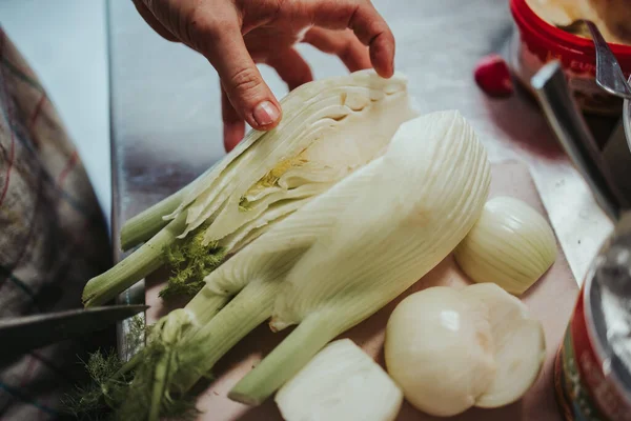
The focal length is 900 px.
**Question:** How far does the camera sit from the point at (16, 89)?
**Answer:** 568 mm

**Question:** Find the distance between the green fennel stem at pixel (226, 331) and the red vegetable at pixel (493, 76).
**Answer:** 303 mm

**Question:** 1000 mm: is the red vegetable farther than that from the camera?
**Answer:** no

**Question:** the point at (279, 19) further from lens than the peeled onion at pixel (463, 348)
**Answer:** yes

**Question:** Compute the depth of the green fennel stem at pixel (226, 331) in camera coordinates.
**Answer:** 488 mm

